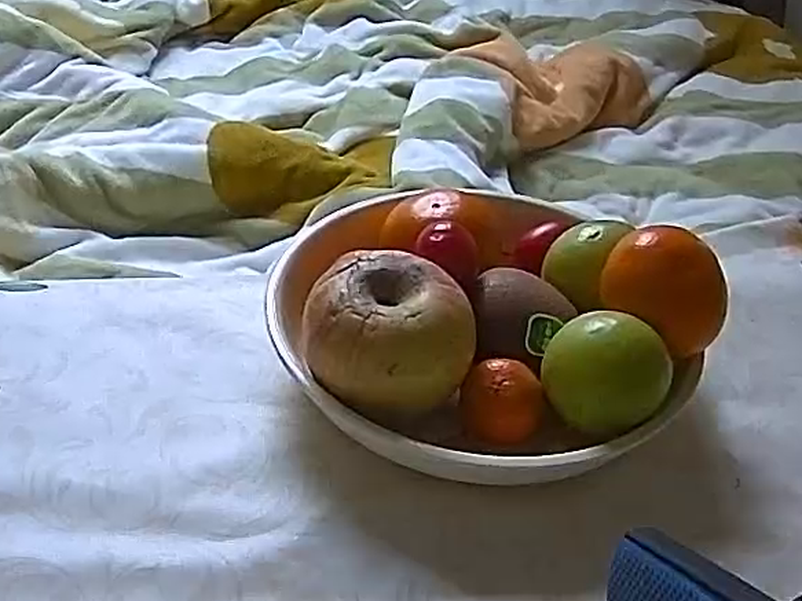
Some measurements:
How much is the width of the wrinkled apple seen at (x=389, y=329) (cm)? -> 7 centimeters
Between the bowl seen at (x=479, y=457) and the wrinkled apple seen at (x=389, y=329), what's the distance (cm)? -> ~6 centimeters
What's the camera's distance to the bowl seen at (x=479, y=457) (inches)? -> Looks like 15 inches.
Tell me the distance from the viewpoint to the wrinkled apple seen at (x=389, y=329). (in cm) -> The wrinkled apple seen at (x=389, y=329) sits about 40 centimeters away.
